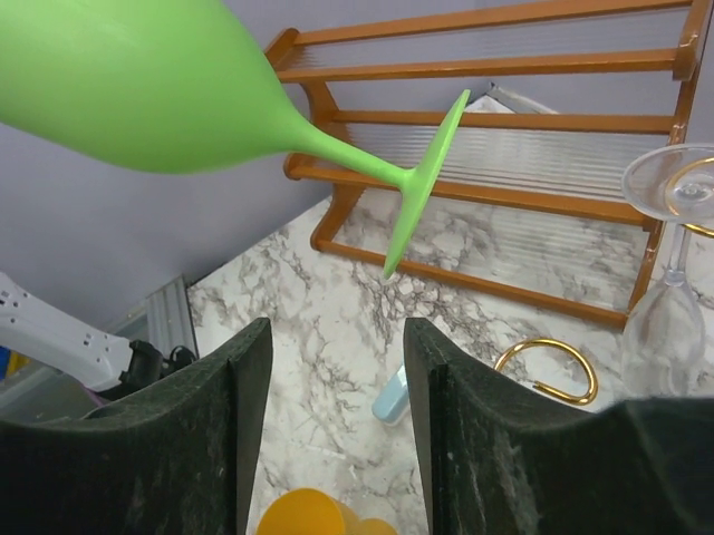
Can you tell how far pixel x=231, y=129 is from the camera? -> 15.7 centimeters
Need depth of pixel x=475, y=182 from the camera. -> 72.4 centimeters
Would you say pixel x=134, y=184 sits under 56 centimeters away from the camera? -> no
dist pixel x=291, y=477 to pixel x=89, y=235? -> 55.1 centimeters
